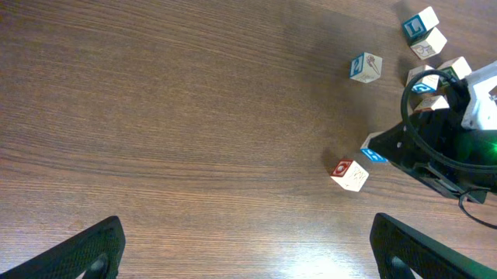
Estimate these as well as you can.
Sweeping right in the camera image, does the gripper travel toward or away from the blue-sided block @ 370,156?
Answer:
toward
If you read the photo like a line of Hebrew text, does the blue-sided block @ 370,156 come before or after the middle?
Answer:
before
